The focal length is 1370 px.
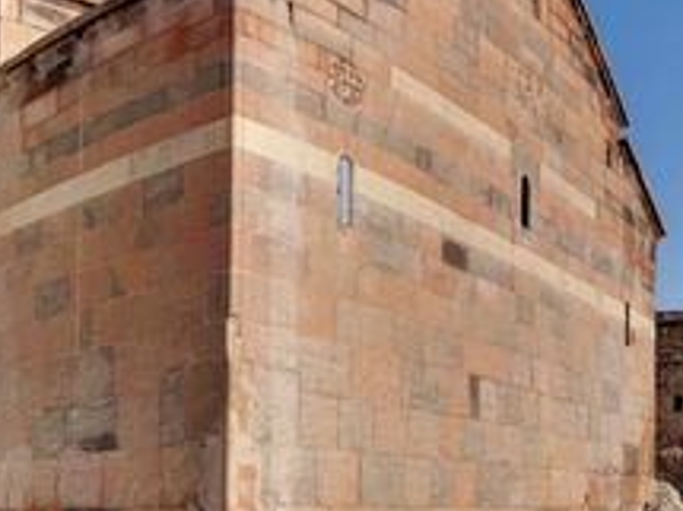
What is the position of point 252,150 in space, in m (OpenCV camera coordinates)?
(-0.54, -0.65, 8.68)

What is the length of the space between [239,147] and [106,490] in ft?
7.95

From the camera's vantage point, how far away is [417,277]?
33.8 feet

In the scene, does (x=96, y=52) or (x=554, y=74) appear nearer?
(x=96, y=52)

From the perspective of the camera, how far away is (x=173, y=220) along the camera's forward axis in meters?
8.90

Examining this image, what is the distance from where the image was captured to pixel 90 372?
31.0 ft

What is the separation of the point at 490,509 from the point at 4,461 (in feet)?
12.3

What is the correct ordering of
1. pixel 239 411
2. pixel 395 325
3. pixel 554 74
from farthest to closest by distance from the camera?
pixel 554 74, pixel 395 325, pixel 239 411

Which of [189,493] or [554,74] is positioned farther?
[554,74]

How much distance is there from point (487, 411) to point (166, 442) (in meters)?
3.40

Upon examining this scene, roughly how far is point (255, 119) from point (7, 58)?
326 cm

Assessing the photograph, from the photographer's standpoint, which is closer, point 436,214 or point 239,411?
point 239,411

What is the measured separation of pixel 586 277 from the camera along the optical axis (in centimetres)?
1347

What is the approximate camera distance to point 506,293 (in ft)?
38.4

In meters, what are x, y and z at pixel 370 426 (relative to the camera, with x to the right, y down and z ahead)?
(0.21, 1.19, 9.56)

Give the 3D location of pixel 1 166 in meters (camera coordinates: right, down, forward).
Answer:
(-2.56, -0.68, 10.91)

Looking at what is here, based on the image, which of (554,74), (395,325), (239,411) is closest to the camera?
(239,411)

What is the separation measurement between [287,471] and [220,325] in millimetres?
1054

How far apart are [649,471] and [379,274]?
6.47 meters

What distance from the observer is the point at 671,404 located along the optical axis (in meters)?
22.8

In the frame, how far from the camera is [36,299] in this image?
400 inches

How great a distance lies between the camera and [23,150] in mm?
10612

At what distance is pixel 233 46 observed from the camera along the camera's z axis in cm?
866
